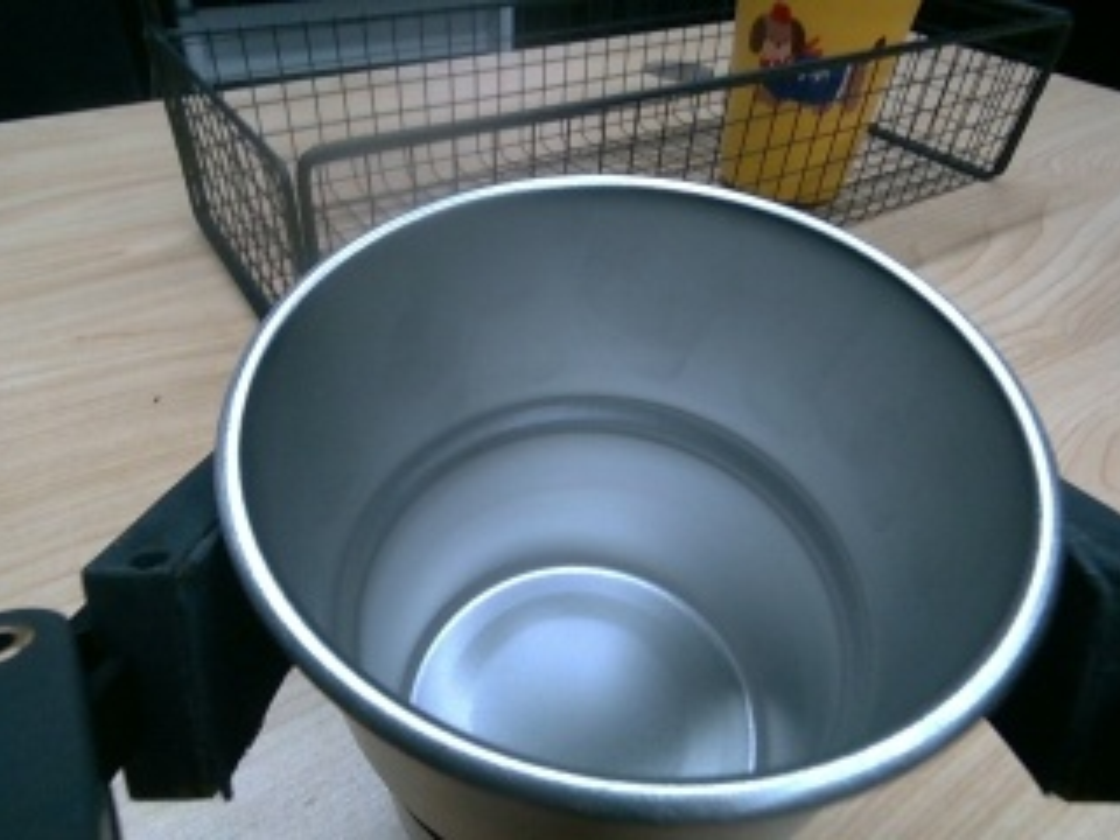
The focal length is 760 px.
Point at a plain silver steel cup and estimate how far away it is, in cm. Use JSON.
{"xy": [638, 495], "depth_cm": 12.0}
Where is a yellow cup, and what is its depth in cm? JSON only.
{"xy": [799, 113], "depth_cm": 32.1}
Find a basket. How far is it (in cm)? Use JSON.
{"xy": [351, 113], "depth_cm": 43.7}
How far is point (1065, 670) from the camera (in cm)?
6.6
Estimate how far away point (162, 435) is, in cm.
22.7
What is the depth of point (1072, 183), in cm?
39.3
